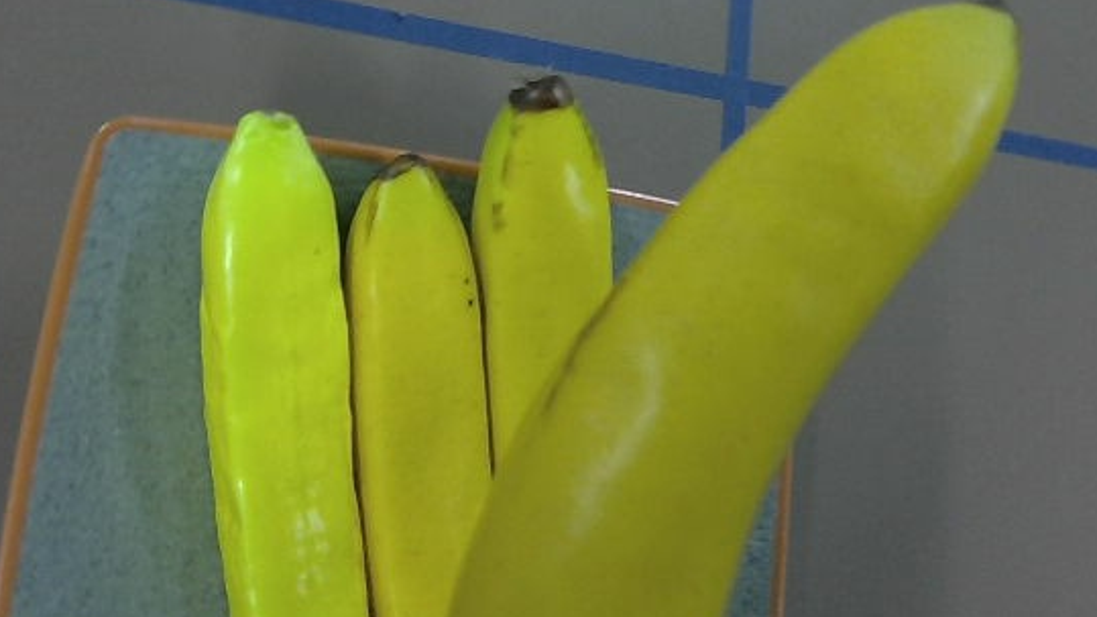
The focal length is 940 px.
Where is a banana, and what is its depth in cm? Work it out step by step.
Position in the image: (611, 532)
Opposite edges: (619, 283), (818, 393)
Apparent size = sqrt((818 - 619)^2 + (393 - 283)^2) = 227 px
Real size ≈ 3.1 cm
Distance from the camera = focal length * real size / apparent size = 940 * 3.1 / 227 = 12.8 cm
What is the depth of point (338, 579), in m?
0.23
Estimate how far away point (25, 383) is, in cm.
27.7
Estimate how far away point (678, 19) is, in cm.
36.1
